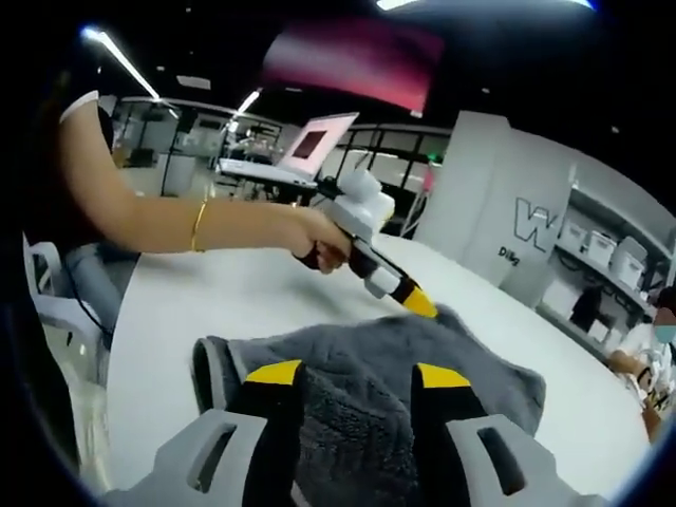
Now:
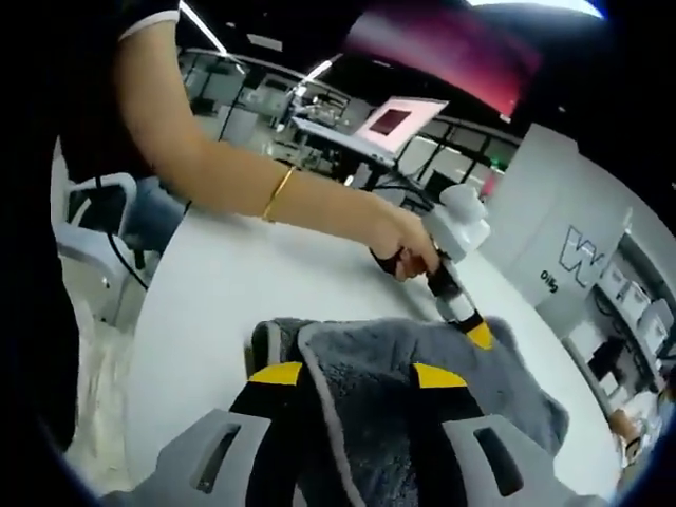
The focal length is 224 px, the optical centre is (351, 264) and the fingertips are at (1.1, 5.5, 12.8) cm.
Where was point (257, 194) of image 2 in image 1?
[182, 233]
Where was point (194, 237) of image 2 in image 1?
[144, 287]
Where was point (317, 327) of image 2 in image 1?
[244, 344]
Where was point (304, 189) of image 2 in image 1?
[218, 215]
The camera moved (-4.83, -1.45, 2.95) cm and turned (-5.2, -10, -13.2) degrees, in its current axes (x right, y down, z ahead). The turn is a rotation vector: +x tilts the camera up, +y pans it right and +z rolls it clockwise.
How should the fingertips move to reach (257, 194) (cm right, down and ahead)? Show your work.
In image 1: (182, 233)
Lens distortion: too large to triangulate
Depth by eye ≈ 19.8 cm
Right of the camera ≈ -9.2 cm
Down from the camera ≈ -6.8 cm
Offset = (right, down, depth) − fingertips = (-9.2, -6.8, 19.8) − (1.1, 5.5, 12.8) = (-10.3, -12.3, 7.0) cm
Would the fingertips close on that exact spot? no
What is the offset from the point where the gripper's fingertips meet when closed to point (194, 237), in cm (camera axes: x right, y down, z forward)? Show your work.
In image 1: (144, 287)
Lens distortion: too large to triangulate
Depth by eye ≈ 17.8 cm
Right of the camera ≈ -15.3 cm
Down from the camera ≈ -2.7 cm
Offset = (right, down, depth) − fingertips = (-15.3, -2.7, 17.8) − (1.1, 5.5, 12.8) = (-16.4, -8.2, 5.0) cm
Would the fingertips close on that exact spot? no
